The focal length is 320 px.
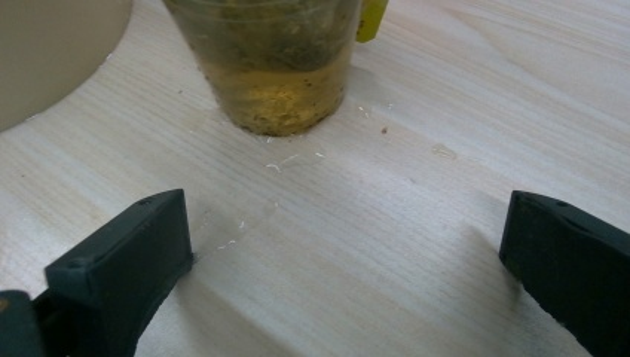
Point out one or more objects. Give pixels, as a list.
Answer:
- cup (280, 67)

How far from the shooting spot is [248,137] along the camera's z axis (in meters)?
0.12
